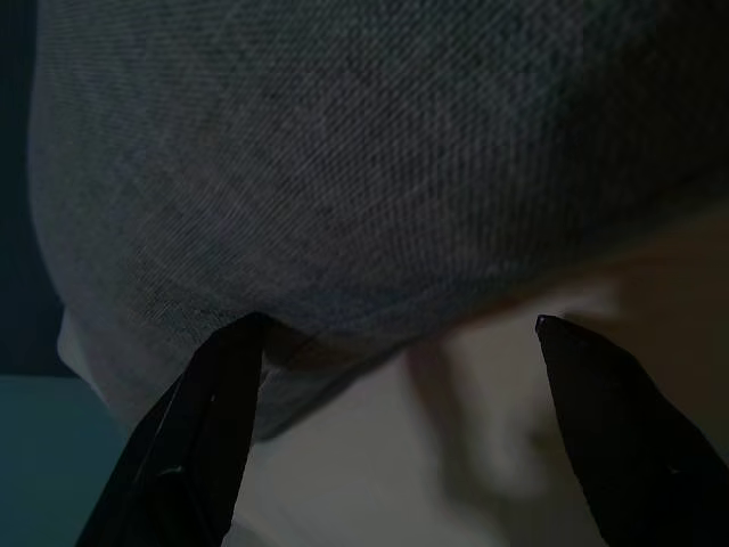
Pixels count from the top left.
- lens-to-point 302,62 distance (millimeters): 61
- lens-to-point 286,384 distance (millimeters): 116
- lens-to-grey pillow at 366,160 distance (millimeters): 62
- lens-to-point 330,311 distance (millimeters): 88
